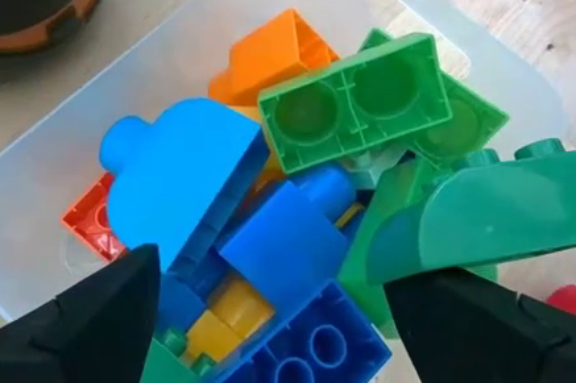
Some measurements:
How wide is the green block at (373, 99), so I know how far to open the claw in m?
0.031
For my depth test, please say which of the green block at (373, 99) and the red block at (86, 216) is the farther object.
red block
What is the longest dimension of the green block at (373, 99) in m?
0.062
